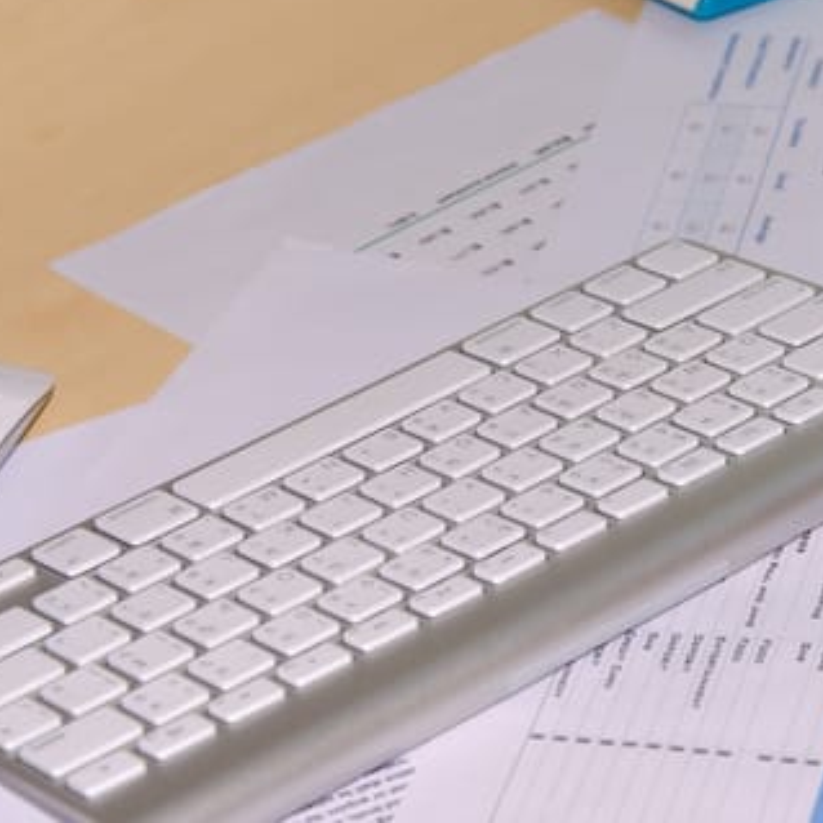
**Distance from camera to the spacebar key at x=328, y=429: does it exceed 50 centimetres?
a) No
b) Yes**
b

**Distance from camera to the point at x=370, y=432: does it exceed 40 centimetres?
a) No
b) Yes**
b

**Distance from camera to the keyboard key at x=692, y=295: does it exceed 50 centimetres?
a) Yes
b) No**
a

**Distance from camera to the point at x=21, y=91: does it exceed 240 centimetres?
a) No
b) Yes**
a

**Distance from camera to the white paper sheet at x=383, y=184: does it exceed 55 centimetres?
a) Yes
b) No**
a

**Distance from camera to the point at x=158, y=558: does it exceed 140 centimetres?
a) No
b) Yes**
a

